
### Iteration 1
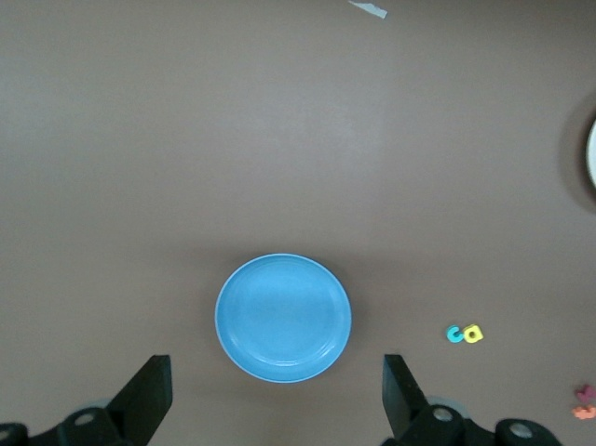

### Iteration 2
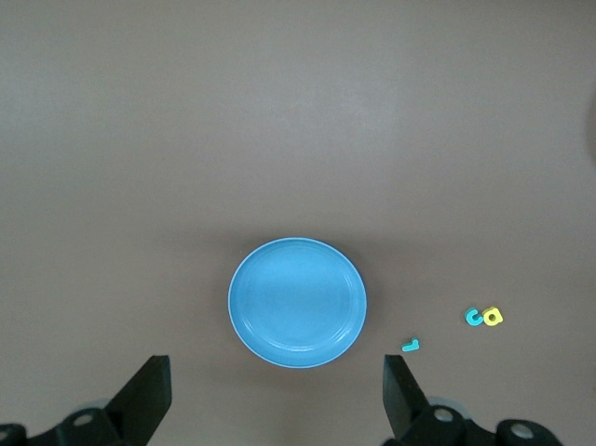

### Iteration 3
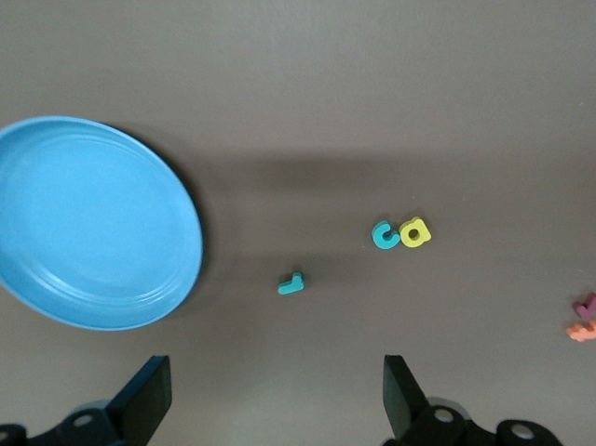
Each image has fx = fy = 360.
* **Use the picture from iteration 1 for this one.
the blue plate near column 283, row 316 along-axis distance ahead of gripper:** 15 inches.
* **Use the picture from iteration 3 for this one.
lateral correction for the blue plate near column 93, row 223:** 7 inches left.
